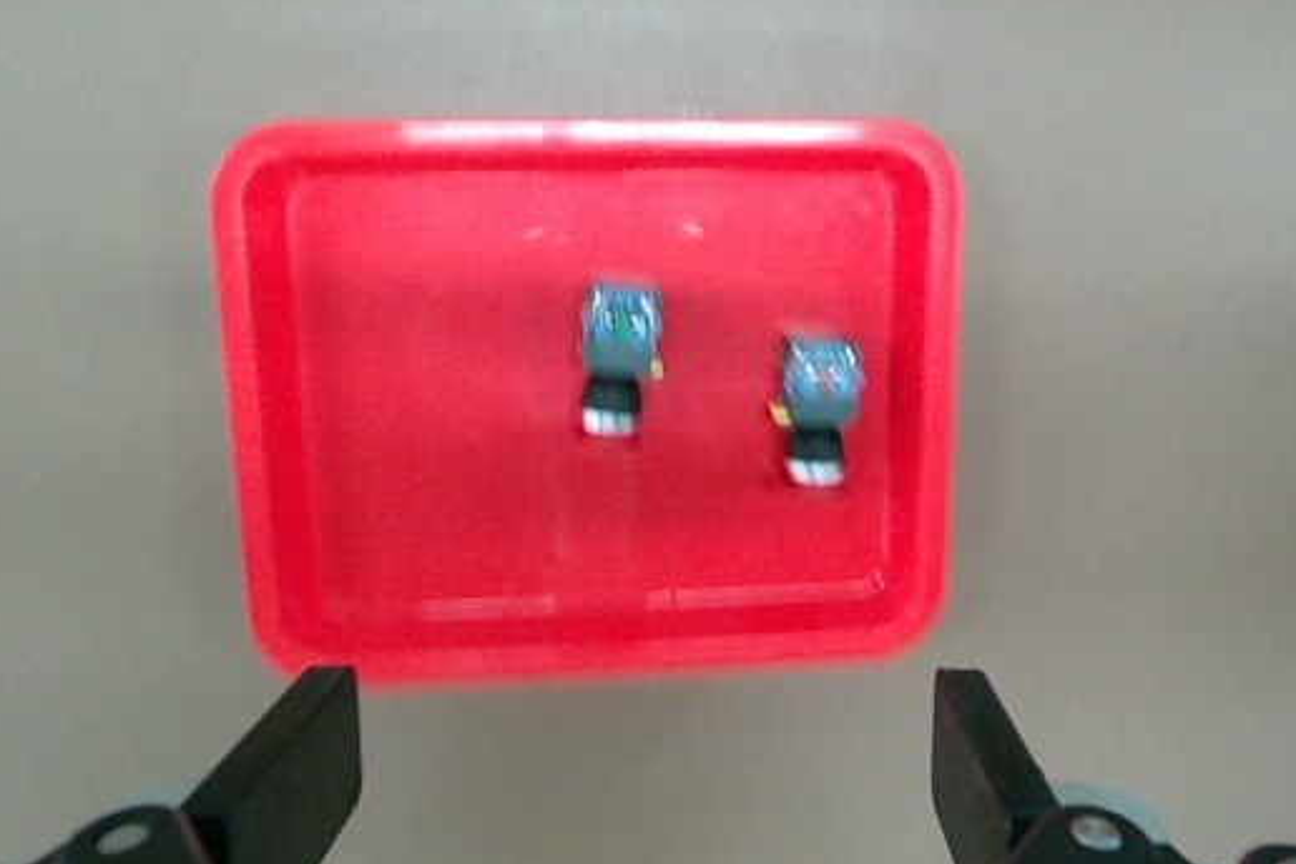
Does the red tray stretch wider than 0.7 meters? Write 1 for yes and 0 for no.
0
the depth at the red tray? Give it in m. Answer in a sentence.
It's about 0.479 meters away.
